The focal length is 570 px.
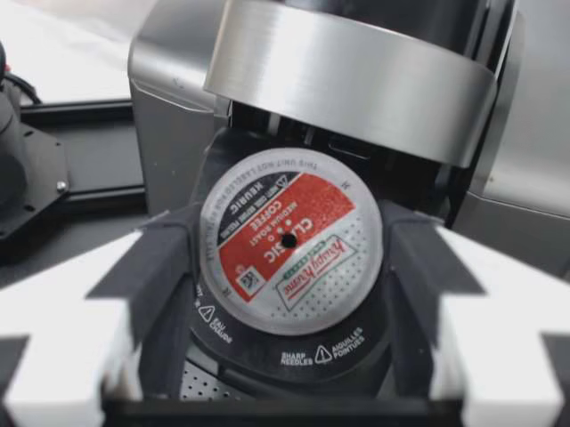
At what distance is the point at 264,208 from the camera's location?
4.70 inches

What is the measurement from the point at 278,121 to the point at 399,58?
0.237ft

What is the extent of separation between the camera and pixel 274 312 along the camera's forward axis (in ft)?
0.396

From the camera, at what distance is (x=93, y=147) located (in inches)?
26.68

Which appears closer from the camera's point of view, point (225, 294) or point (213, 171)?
point (225, 294)

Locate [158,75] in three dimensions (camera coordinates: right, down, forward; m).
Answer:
(-0.060, -0.071, 0.275)

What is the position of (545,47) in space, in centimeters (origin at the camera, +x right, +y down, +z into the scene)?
(12.8, -8.5, 27.4)

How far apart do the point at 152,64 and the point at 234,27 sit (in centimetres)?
10.9

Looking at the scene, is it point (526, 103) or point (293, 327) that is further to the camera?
point (526, 103)

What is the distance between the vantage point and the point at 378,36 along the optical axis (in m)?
0.160

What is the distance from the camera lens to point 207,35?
0.898 ft

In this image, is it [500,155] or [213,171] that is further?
[500,155]

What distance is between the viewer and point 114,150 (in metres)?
0.679

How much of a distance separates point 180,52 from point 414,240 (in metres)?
0.209

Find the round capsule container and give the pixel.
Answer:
(294, 360)

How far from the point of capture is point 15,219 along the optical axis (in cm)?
54.6

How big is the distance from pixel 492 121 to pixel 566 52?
66 millimetres

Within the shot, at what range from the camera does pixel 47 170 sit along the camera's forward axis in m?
0.602
